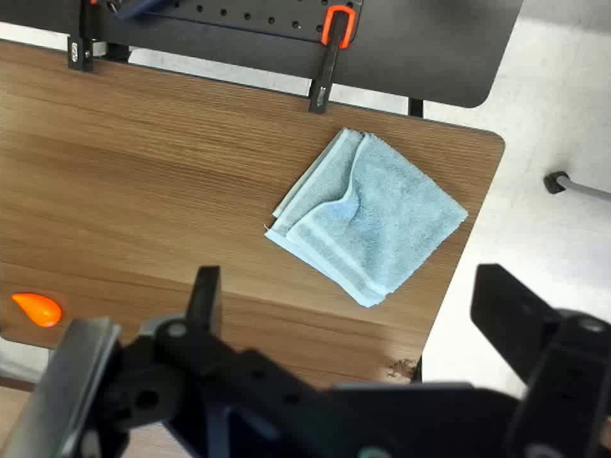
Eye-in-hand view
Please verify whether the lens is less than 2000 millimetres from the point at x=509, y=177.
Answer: Yes.
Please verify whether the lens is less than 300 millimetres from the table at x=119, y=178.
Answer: No.
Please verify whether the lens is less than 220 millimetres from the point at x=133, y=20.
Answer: No.
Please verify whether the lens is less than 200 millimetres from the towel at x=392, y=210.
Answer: No.
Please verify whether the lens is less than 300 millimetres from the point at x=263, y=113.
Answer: No.
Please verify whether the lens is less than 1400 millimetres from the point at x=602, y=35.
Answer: Yes.
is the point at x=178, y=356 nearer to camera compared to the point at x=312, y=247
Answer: Yes.
